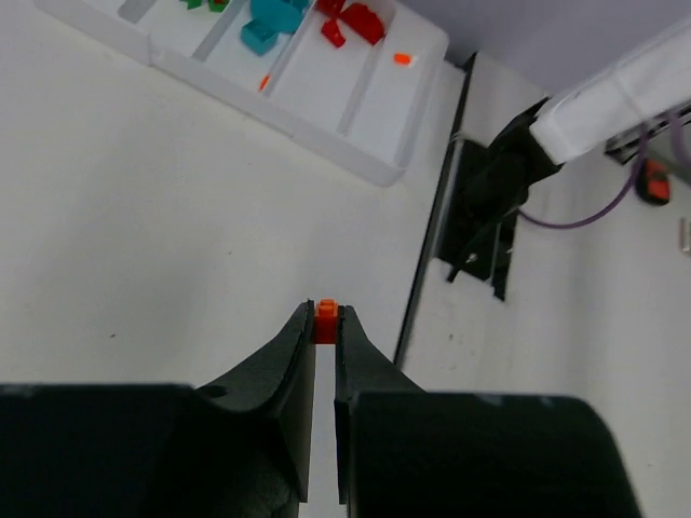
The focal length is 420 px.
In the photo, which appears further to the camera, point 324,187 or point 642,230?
point 642,230

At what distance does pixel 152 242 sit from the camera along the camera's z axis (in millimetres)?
389

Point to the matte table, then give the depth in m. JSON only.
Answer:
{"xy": [161, 215], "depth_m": 0.400}

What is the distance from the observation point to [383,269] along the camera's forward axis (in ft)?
1.551

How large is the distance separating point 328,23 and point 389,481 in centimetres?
62.3

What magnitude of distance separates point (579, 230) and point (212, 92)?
1.794ft

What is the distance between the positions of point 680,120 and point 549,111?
45.1 centimetres

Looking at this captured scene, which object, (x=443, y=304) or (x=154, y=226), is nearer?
(x=154, y=226)

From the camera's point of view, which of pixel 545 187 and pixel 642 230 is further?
pixel 642 230

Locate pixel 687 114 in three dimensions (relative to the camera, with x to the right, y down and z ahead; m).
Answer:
(0.534, -0.229, 0.651)

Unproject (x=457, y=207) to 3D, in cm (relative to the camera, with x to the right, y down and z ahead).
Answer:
(14.1, -6.7, 52.7)

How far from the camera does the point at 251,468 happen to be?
44 millimetres

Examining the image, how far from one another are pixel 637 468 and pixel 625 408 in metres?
0.071

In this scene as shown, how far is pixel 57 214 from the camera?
1.201 ft

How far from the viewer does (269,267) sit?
423 millimetres

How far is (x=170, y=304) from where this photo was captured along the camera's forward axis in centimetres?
37.6

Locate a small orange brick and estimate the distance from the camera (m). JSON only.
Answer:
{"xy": [326, 319], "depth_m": 0.127}

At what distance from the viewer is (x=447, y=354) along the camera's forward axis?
460 mm

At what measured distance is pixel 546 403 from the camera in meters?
0.035
